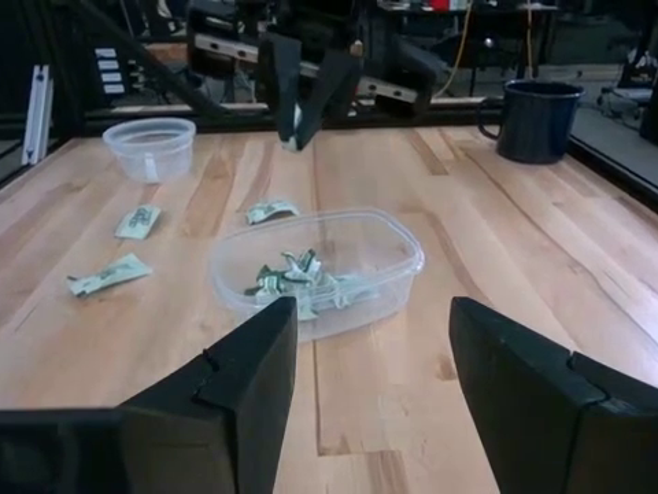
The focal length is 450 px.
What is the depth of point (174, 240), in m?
0.42
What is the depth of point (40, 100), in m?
0.62
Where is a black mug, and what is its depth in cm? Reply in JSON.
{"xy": [540, 103], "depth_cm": 54.7}
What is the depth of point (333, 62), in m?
0.31
